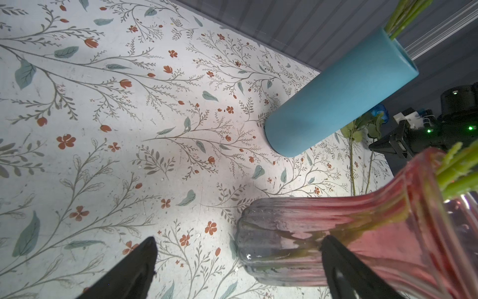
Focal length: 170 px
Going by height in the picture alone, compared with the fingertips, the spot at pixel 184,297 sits lower.
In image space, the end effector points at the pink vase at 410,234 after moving up.
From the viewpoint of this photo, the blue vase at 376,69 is 8 inches away.
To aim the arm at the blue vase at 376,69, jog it 6 inches to the right and 3 inches up.
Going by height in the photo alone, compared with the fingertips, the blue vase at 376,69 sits higher.
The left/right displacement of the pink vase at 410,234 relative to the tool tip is 3 inches to the right.
